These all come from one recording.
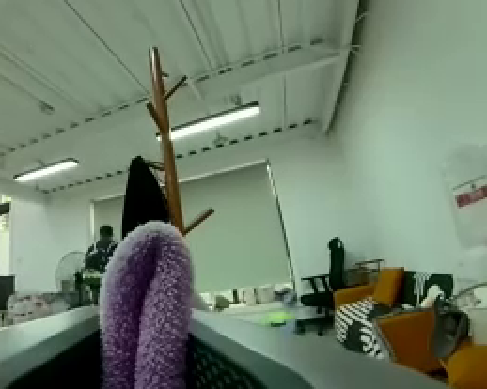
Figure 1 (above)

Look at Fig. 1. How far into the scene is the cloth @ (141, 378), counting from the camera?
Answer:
0.07 m
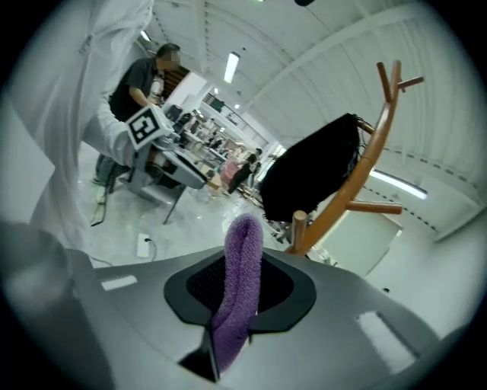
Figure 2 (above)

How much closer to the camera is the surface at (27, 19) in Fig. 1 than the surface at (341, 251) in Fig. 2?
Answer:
1.10 m
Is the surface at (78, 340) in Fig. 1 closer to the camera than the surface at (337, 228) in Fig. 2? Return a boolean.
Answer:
true
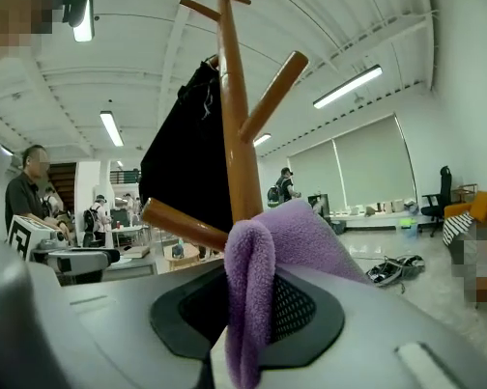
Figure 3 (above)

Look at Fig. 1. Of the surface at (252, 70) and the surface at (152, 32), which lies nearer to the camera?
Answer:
the surface at (152, 32)
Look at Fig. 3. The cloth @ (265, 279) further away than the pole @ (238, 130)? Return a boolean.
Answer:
false
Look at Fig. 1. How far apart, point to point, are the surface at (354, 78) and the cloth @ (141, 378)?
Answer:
3.45 m
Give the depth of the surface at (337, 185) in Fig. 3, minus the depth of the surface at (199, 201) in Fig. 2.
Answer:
1.26 m
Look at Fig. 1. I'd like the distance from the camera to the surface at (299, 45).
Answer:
2.68 m
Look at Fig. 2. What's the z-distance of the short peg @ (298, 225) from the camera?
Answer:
0.14 m
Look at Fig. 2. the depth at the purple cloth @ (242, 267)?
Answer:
0.07 m
